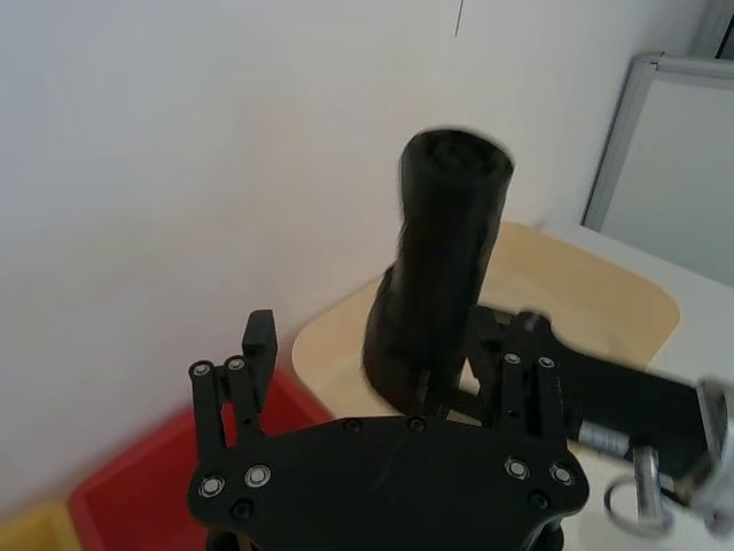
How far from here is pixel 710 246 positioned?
2.416 feet

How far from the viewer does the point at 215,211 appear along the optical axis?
321mm

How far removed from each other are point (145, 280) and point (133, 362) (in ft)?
0.23

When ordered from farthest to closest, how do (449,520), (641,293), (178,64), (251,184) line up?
(641,293) > (251,184) > (178,64) > (449,520)

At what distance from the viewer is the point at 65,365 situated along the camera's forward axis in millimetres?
299

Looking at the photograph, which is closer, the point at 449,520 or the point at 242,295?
the point at 449,520

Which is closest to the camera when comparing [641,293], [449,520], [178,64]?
[449,520]

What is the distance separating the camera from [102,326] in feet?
1.00

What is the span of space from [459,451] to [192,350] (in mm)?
308

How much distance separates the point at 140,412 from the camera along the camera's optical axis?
36.3 cm

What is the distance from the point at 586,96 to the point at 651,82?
172 mm

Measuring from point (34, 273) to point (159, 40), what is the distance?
151 mm

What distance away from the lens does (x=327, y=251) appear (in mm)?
422

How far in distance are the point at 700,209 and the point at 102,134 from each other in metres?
0.84

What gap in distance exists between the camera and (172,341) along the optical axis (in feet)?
1.15

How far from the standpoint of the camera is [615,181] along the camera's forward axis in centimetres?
79.1

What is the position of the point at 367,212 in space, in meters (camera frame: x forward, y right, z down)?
(0.431, 0.002, -0.061)

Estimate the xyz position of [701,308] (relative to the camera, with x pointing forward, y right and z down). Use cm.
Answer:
(64.5, 48.5, 4.5)

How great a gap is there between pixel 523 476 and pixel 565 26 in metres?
0.55

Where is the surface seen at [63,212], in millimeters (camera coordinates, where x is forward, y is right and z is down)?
(255, -173, -37)

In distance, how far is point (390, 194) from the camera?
440 mm

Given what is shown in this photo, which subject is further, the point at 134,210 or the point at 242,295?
the point at 242,295

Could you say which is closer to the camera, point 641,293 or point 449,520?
point 449,520
